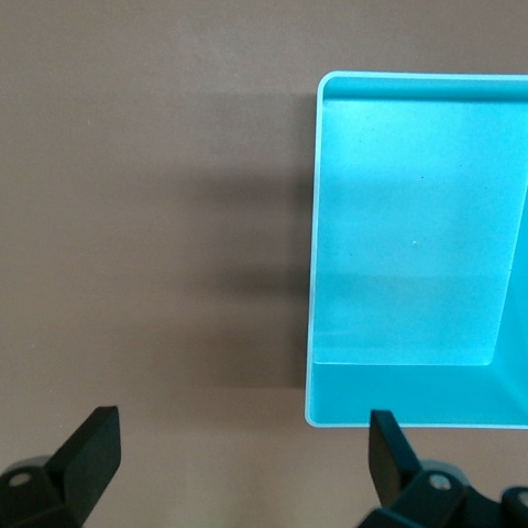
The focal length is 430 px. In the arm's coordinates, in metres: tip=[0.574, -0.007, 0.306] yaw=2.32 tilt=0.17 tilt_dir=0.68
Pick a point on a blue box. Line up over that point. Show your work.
Blue box: at (463, 186)
Spot straight below the gripper: (266, 239)
Offset right in the image ≈ 0.205 m
Offset up in the image ≈ 0.055 m
Image right, in the arm's axes = (cos(yaw), sin(yaw)) = (cos(2.32), sin(2.32)) = (-0.681, 0.732)
Image up, in the arm's axes = (-sin(yaw), cos(yaw)) = (-0.732, -0.681)
Move = offset right × image right + offset up × image up = 0.205 × (-0.681, 0.732) + 0.055 × (-0.732, -0.681) = (-0.180, 0.113) m
Goal = tip + move = (0.574, -0.007) + (-0.180, 0.113) = (0.394, 0.106) m
Distance to move = √((-0.180)² + 0.113²) = 0.213 m
Lined up before moving (within 0.02 m)? 0.213 ≥ 0.02, so no
